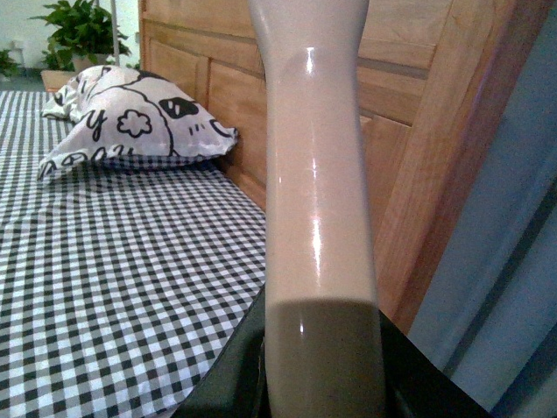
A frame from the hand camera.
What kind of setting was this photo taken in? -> It is an indoor room with wooden panelling, potted greenery and checked fabric.
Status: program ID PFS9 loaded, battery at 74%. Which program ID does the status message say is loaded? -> The loaded program ID is PFS9.
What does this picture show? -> A glossy beige, rounded object stands upright close to the camera, held at the bottom by a dark gripper, with a black-and-white checked bed or seat, a cartoon-print pillow, wooden panelling and green plants behind it.
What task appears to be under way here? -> Holding up an object
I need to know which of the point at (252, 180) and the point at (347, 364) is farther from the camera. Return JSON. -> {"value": "point at (252, 180)"}
